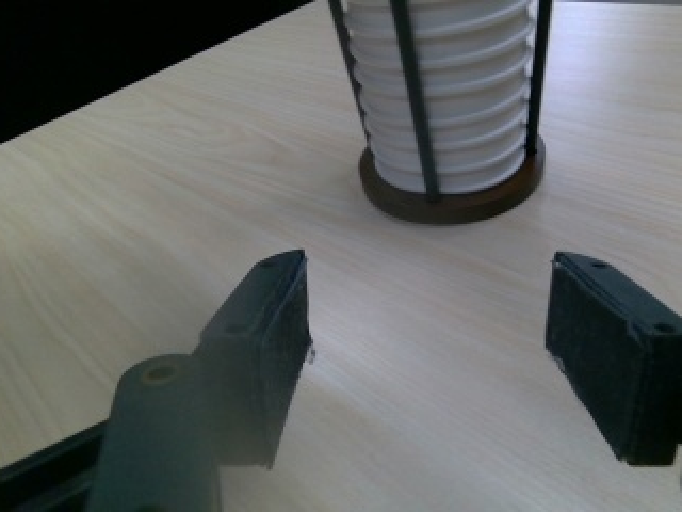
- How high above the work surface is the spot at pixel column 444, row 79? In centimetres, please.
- 7.2 centimeters.
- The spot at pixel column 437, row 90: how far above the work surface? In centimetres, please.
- 6.8 centimeters.
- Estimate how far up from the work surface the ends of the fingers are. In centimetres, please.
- 7.3 centimeters.
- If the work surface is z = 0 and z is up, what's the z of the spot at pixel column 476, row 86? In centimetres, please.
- 6.7 centimeters.
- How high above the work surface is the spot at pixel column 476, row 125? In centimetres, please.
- 4.8 centimeters.
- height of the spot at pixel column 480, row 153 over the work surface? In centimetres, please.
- 3.2 centimeters.
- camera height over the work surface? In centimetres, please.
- 15.5 centimeters.
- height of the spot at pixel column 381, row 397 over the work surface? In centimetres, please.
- 0.0 centimeters.
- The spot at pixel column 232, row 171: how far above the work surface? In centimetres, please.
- 0.0 centimeters.
